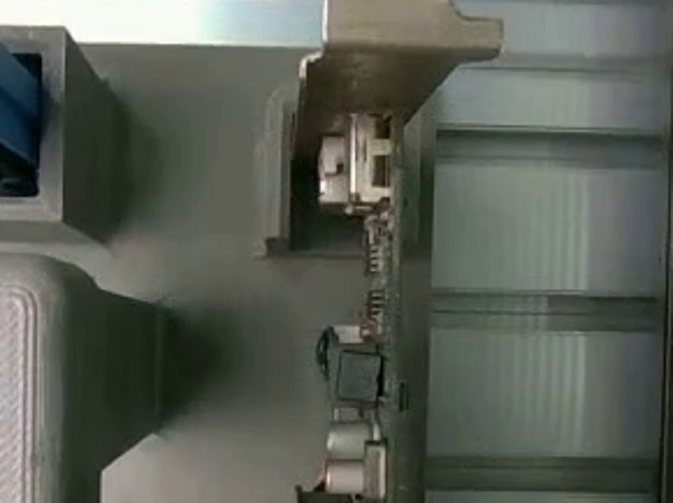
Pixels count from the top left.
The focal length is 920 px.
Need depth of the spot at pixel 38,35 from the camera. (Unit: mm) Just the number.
177
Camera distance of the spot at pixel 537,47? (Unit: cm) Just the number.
23.0
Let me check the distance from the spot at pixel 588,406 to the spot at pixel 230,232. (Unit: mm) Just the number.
96
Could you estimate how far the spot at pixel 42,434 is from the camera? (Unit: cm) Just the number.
7.5
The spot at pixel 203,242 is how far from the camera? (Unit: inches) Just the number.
8.5
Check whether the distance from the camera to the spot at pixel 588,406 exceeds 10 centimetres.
yes
